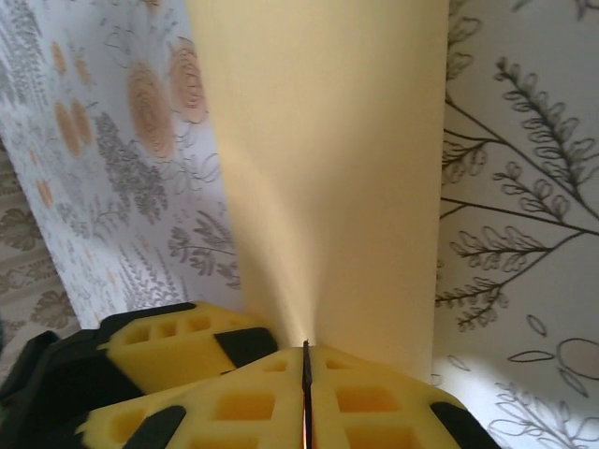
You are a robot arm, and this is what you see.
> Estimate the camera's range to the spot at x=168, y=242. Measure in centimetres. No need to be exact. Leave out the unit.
20
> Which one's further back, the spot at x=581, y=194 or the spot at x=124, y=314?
spot at x=124, y=314
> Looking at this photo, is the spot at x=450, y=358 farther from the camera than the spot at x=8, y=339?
no
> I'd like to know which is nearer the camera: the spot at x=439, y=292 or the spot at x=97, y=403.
spot at x=439, y=292
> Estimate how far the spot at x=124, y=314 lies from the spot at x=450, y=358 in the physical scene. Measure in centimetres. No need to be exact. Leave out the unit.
13
